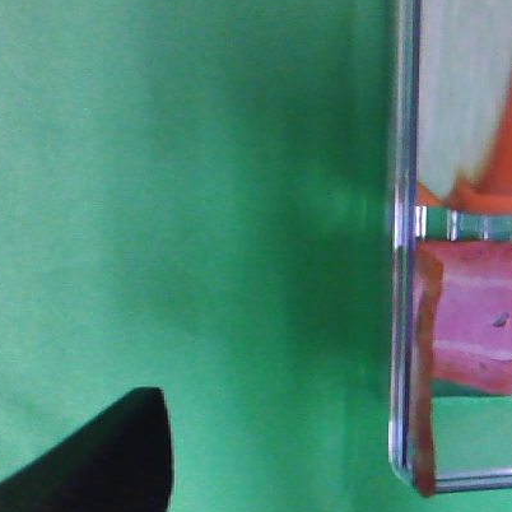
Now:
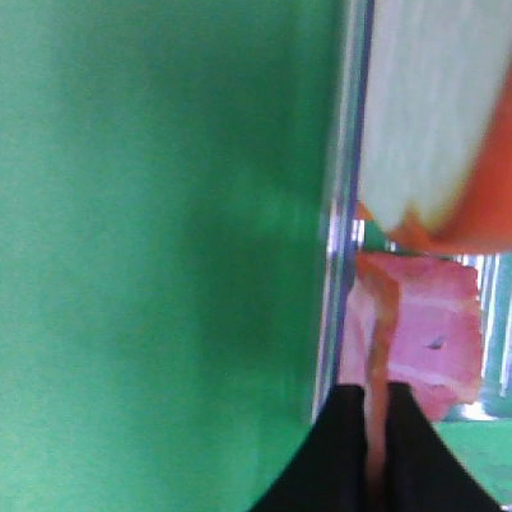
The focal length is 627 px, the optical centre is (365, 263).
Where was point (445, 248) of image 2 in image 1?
[486, 197]
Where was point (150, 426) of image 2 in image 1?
[248, 401]
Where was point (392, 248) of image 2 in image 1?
[453, 237]
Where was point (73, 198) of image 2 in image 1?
[174, 204]
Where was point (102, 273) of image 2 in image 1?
[201, 268]
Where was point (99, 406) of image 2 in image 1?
[205, 385]
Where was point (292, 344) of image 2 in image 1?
[367, 325]
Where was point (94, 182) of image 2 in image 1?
[191, 190]
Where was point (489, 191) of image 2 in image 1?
out of view
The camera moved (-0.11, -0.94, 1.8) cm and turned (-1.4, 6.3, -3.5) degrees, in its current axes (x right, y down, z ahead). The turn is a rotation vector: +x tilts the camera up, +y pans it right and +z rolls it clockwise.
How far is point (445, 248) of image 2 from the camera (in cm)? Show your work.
In image 1: (486, 197)
Lens distortion: small
Without the rotation = (486, 197) rotated by (1.4, -6.3, 3.5) degrees = (420, 188)
Disparity in y = 188 - 248 = -60 px
Pixels from centre = 188 - 263 = -75 px
Depth = (focal length * move down - pixels from centre * move ahead) / disparity = (627 * (-0.94) - (-75) * 1.8) / (-60) = (-589.38 - (-135)) / (-60) = -454.38 / (-60) = 7.6 cm
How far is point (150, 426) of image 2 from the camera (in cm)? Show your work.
In image 1: (248, 401)
Lens distortion: small
Without the rotation = (248, 401) rotated by (1.4, -6.3, 3.5) degrees = (168, 379)
Disparity in y = 379 - 426 = -47 px
Pixels from centre = 379 - 263 = 116 px
Depth = (focal length * move down - pixels from centre * move ahead) / disparity = (627 * (-0.94) - 116 * 1.8) / (-47) = (-589.38 - 208.8) / (-47) = -798.18 / (-47) = 17.0 cm
